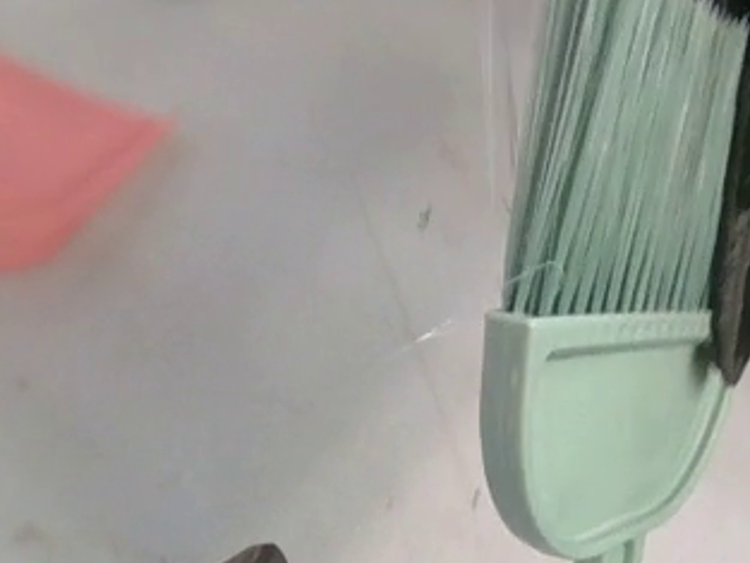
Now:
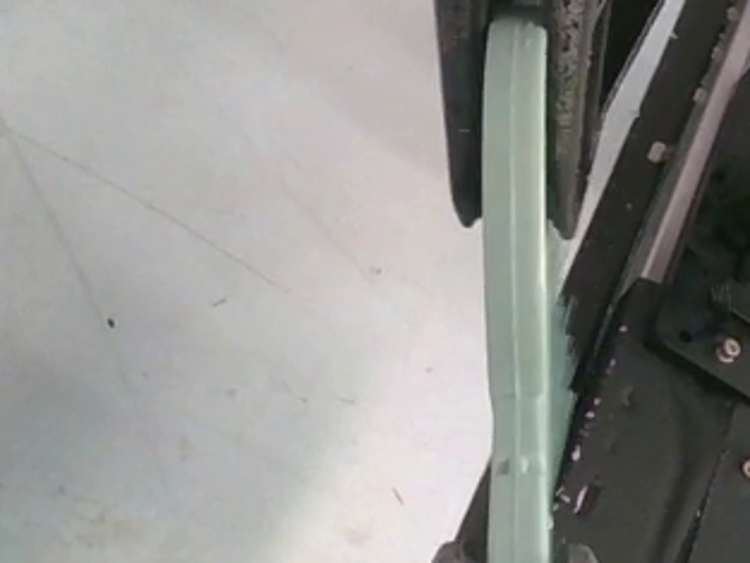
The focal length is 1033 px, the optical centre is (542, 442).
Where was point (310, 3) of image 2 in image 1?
hidden
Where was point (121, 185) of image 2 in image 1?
hidden
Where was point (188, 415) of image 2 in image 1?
out of view
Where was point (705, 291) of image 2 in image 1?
out of view
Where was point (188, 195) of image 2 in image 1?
hidden
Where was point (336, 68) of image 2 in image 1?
hidden
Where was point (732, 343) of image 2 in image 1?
out of view
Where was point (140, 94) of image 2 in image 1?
hidden
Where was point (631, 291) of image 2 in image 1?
out of view
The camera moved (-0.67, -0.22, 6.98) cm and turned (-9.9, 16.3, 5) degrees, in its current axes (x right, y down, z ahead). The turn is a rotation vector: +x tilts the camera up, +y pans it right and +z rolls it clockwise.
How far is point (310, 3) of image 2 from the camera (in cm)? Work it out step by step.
In image 1: hidden, so can't triangulate
Depth by eye ≈ 44.3 cm
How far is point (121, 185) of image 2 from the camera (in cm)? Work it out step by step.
In image 1: hidden, so can't triangulate
Depth by eye ≈ 37.2 cm
